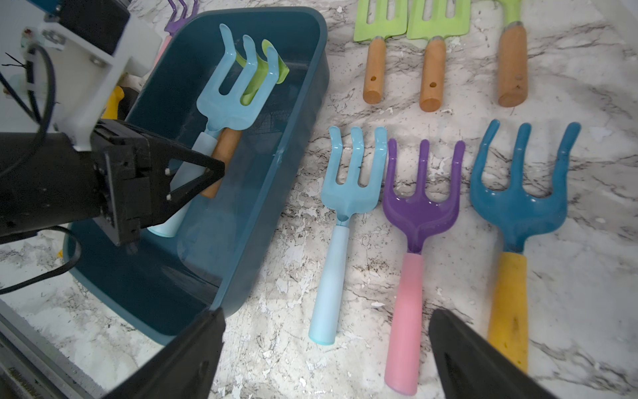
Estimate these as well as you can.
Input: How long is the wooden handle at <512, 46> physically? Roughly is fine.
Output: 9 cm
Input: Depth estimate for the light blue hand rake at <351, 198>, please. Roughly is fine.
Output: 24 cm
